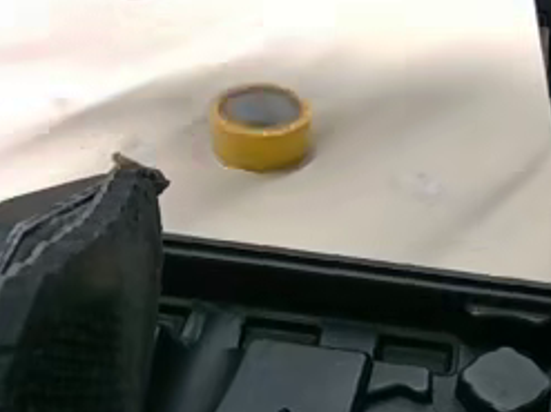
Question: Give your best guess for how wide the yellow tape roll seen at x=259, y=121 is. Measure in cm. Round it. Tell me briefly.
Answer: I'd say 4 centimetres.

